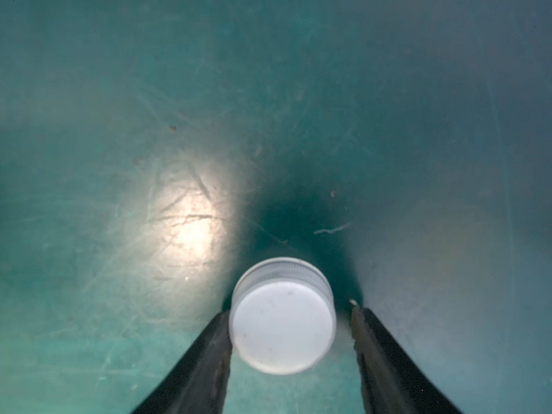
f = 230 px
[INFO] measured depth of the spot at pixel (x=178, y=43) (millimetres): 70
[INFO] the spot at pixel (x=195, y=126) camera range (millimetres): 77
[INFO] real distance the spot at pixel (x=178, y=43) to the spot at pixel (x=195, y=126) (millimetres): 23
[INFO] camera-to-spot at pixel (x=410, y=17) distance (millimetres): 67
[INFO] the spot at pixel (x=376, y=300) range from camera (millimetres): 97
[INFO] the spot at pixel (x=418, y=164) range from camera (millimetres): 80
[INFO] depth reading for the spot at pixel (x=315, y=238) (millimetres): 89
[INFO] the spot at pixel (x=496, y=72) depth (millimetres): 71
